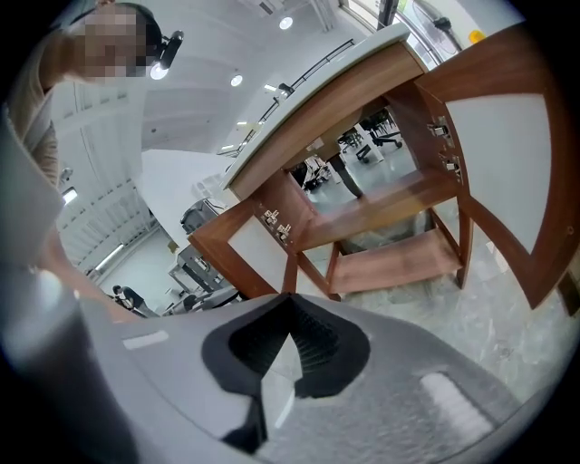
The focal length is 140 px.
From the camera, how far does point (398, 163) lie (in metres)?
0.833

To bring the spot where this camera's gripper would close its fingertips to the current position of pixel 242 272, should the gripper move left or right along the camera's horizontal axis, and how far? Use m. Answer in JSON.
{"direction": "left", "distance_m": 0.091}

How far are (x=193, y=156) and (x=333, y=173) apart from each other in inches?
165.19

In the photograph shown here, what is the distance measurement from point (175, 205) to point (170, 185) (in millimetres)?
568

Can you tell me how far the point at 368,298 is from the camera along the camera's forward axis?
546 millimetres

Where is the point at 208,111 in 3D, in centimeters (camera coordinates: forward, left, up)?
(454.2, 373.1, 520.0)

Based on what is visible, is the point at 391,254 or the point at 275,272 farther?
the point at 391,254

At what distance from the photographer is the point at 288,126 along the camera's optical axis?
247 millimetres

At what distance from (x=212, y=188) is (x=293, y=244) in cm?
376.3

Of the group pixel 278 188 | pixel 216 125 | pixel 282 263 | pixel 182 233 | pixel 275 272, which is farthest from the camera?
pixel 216 125

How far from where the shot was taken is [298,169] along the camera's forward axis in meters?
1.691

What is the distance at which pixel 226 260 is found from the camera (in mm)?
242

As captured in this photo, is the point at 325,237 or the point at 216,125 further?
the point at 216,125

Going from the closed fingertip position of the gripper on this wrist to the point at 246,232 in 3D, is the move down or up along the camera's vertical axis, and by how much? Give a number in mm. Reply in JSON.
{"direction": "up", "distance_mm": 37}

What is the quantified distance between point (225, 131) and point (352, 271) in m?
8.655

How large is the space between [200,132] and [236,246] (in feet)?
26.734

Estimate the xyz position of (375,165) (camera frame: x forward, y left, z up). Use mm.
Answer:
(1097, -791, 570)

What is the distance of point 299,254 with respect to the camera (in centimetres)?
52.3

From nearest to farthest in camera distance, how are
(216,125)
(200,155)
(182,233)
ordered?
1. (182,233)
2. (200,155)
3. (216,125)

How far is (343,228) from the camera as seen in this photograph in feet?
1.343

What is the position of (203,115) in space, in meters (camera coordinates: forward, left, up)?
(4.543, 3.987, 5.047)

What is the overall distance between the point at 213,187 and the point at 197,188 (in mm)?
465

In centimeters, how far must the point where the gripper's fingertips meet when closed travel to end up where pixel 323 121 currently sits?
28.6

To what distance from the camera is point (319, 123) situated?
22.5 cm

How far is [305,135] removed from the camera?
0.814ft

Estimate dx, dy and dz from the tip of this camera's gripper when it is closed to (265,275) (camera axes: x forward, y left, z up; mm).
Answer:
(200, 54, -64)
